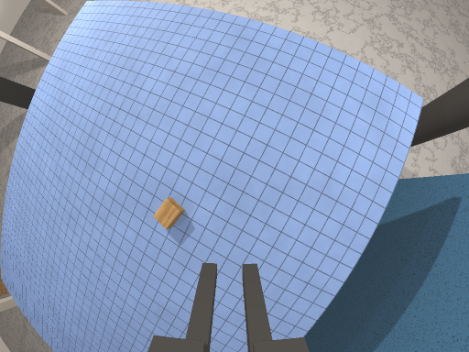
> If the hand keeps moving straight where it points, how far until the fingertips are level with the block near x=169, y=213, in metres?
~0.174 metres
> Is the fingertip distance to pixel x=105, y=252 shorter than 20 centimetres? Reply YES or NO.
NO
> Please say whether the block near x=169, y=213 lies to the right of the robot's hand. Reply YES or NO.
NO
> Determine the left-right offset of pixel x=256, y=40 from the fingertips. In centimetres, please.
3.8 centimetres right
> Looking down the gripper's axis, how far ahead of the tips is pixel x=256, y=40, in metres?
~0.214 metres
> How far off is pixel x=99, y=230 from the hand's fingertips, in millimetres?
~324 millimetres
